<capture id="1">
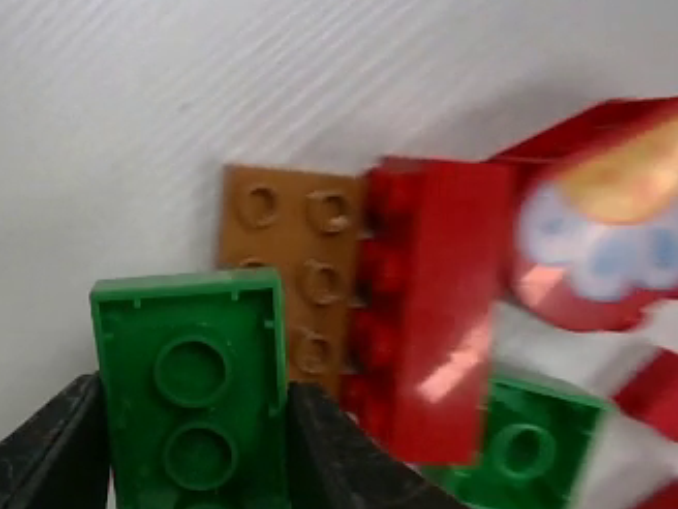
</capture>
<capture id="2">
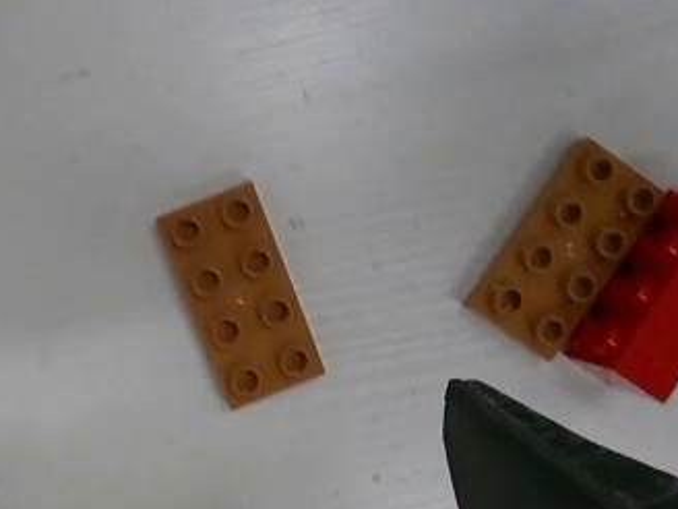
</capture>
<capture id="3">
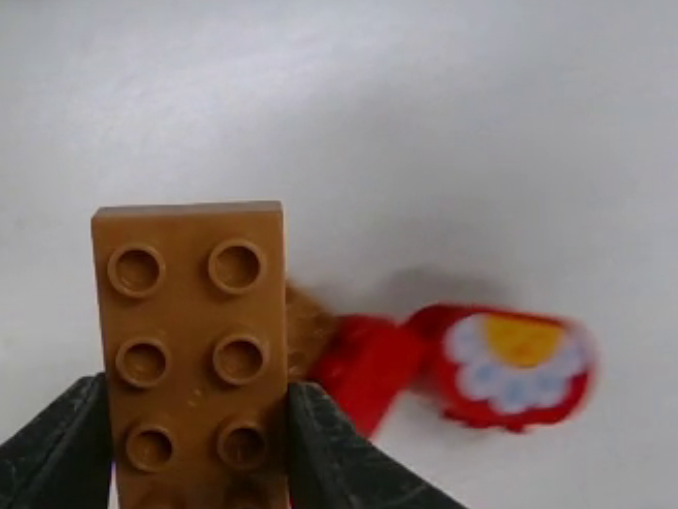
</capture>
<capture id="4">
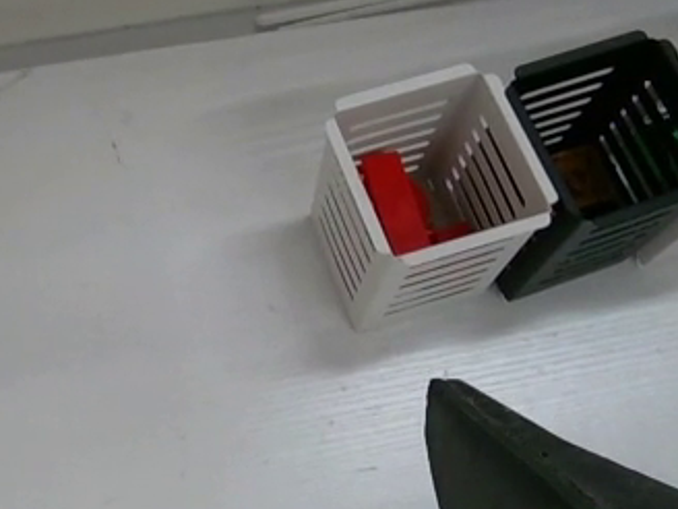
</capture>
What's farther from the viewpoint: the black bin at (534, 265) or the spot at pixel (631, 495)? The black bin at (534, 265).
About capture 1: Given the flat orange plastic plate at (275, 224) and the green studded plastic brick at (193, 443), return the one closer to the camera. The green studded plastic brick.
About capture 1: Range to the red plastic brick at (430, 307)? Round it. 0.17 m.
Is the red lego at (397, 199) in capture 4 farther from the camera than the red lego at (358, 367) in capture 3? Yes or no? Yes.
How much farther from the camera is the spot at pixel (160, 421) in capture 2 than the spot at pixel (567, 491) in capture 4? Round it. 0.16 m.
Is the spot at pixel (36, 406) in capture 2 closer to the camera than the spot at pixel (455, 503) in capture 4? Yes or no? No.
